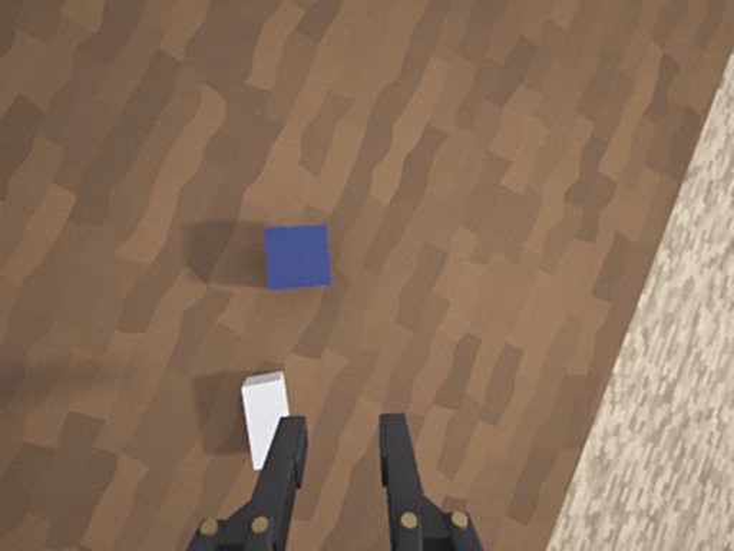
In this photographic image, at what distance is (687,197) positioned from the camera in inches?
41.02

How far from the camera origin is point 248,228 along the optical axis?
240mm

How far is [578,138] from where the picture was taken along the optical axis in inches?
11.26

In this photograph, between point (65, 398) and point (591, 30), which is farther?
point (591, 30)

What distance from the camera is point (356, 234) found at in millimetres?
253

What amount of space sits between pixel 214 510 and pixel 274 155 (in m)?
0.23

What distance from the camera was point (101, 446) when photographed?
22.2 cm

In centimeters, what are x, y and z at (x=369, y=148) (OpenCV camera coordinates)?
(0.2, -8.9, 25.5)

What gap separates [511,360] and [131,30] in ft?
1.11

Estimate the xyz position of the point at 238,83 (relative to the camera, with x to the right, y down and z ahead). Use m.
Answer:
(-0.084, -0.126, 0.240)

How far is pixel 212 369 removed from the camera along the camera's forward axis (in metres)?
0.23

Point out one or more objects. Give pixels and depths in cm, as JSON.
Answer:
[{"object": "block", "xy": [297, 257], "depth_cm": 21.0}]

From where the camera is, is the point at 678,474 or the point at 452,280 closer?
the point at 452,280

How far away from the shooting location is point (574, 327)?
0.929 ft

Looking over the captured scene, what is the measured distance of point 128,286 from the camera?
0.742 feet

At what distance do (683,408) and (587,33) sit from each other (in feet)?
3.86

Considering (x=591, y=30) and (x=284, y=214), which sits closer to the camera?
(x=284, y=214)

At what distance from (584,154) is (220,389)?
31.9 centimetres
